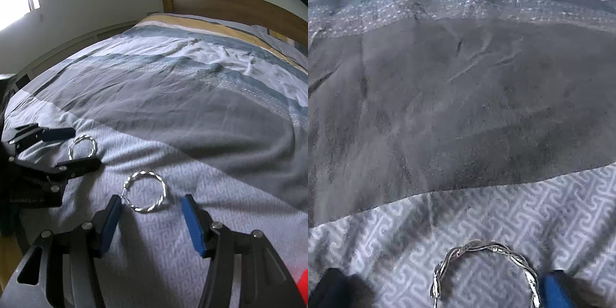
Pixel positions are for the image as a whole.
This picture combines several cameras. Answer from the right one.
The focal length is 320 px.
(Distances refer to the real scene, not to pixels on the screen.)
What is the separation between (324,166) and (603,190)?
0.383 ft

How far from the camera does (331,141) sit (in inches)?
5.32

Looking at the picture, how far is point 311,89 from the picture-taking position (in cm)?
16.2

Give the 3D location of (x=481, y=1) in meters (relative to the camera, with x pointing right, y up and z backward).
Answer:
(0.019, 0.138, -0.268)

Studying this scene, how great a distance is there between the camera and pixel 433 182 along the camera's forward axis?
12.3 centimetres

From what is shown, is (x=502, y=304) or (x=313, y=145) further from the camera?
(x=313, y=145)

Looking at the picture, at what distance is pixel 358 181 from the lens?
121mm

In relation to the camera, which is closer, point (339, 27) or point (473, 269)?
point (473, 269)

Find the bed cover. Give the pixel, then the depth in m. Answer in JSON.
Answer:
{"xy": [385, 126], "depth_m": 0.144}

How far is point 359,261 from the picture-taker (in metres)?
0.10

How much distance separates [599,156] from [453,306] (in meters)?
0.09

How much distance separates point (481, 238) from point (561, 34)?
19.3 centimetres

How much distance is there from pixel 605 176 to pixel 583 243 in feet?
0.12

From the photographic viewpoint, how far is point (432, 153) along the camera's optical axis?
0.13 metres

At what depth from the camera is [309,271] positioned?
3.66 inches

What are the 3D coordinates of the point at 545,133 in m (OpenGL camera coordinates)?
(0.039, 0.010, -0.147)

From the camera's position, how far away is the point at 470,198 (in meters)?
0.12

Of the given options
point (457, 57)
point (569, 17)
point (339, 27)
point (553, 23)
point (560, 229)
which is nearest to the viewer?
point (560, 229)
